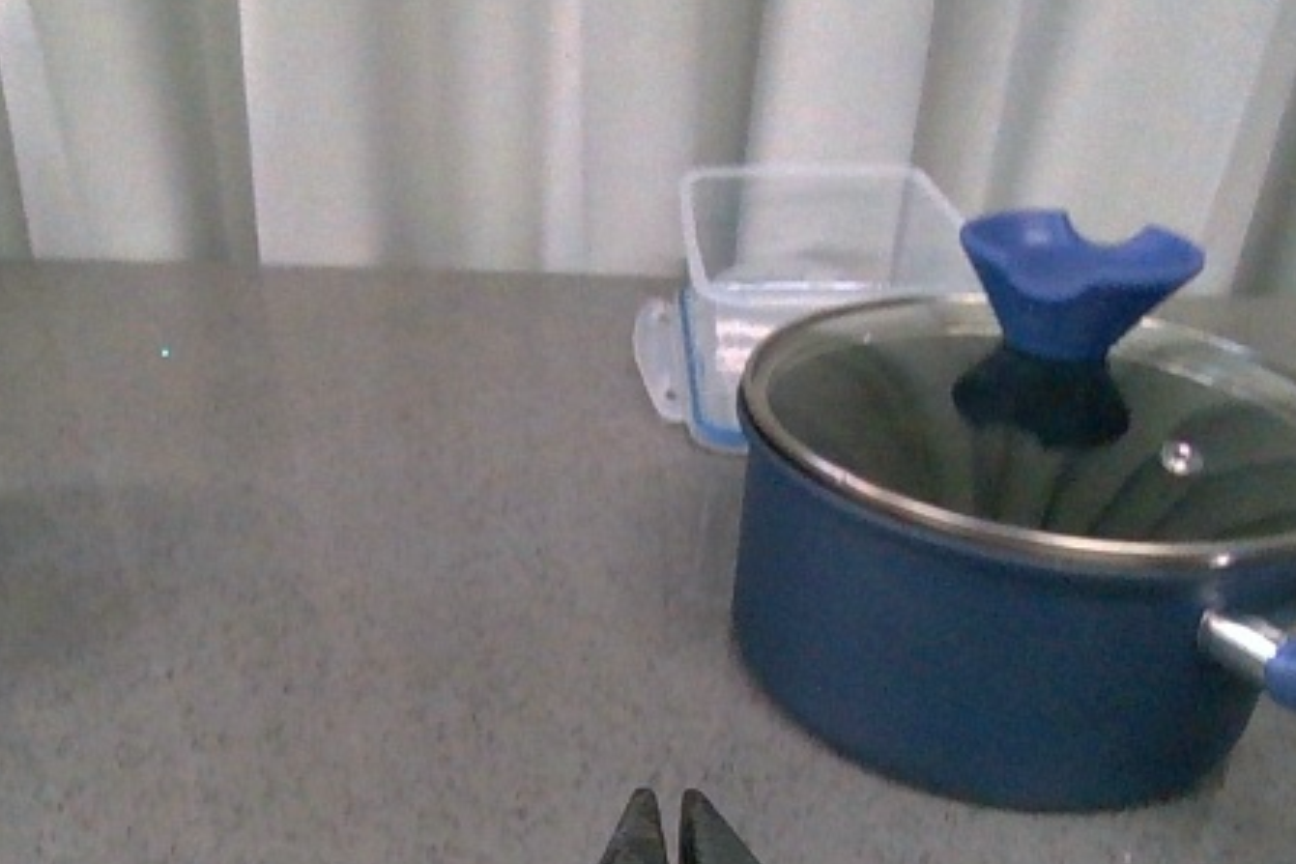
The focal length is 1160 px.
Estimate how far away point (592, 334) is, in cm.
62.2
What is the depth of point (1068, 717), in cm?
29.1
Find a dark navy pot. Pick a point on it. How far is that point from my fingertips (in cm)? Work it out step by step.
Where the fingertips would meet: at (634, 820), depth: about 10.0 cm
Dark navy pot: at (1051, 563), depth: about 26.5 cm
Forward = object depth - fingertip depth = 26.5 - 10.0 = 16.5 cm
Right of the fingertips: about 10.9 cm
Down from the fingertips: about -2.2 cm
Straight-line distance = sqrt(forward^2 + right^2 + down^2) = sqrt(16.5^2 + 10.9^2 + (-2.2)^2) = 19.9 cm
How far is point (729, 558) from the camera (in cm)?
43.0
